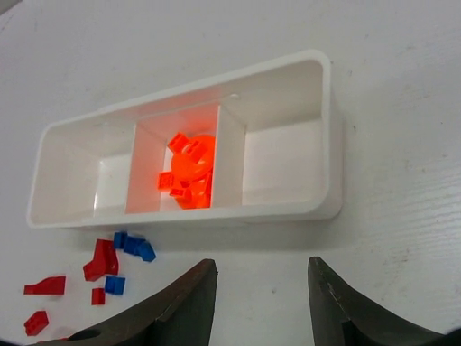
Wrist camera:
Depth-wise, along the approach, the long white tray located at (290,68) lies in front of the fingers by 5 inches.
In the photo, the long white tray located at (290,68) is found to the right of the gripper.
